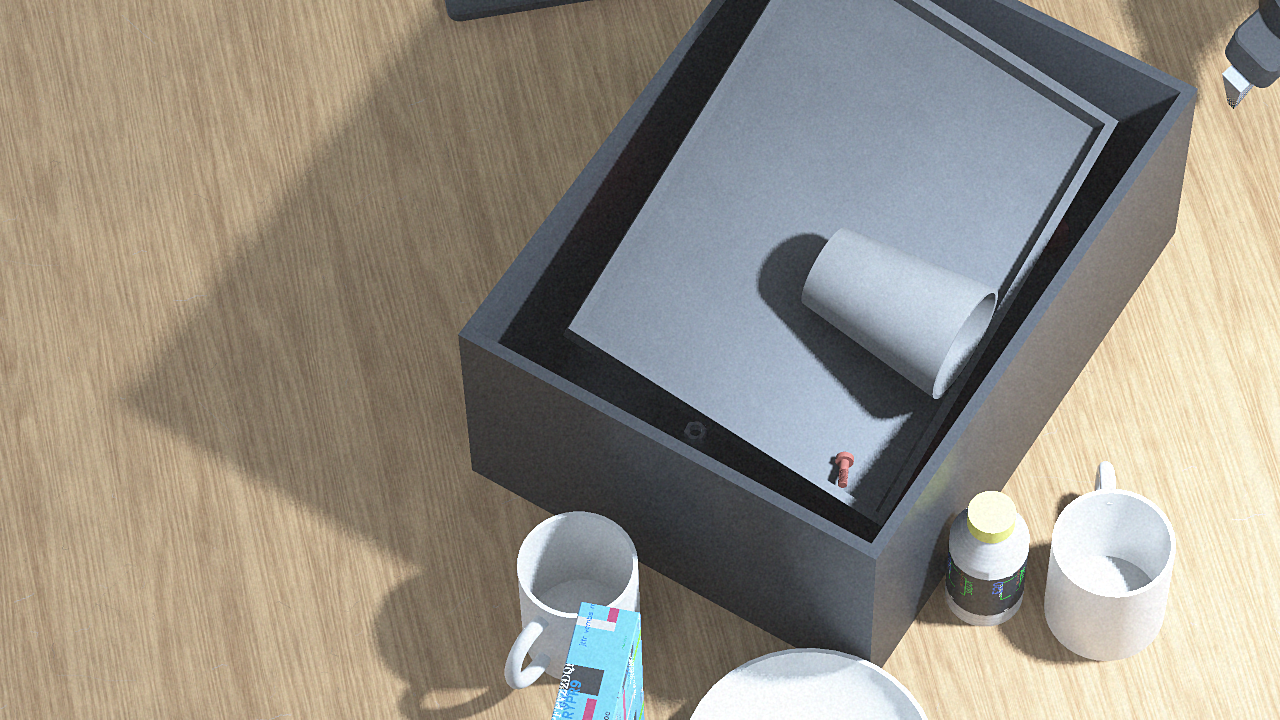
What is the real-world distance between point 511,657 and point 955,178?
42.2 cm

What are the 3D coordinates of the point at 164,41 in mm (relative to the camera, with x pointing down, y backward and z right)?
(-220, -3077, -328)

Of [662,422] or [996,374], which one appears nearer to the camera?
[996,374]

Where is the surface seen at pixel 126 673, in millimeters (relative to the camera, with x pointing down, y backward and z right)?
(199, -2827, -326)

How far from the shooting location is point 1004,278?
2842 mm

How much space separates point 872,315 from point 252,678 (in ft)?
1.500

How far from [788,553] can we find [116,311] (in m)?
0.522

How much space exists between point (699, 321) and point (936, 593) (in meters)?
0.236

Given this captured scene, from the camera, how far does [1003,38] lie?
2.903 metres

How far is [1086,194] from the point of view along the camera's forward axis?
299.3cm

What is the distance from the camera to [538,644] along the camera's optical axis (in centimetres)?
279.5

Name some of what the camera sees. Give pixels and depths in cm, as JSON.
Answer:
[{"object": "mug", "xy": [563, 580], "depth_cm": 284.7}, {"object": "cup", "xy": [900, 307], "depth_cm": 274.2}]

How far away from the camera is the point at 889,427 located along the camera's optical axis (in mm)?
2805

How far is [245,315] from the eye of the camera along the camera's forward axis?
296.2cm

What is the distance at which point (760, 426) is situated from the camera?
2788mm

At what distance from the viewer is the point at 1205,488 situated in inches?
113.43

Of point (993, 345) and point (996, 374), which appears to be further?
point (993, 345)
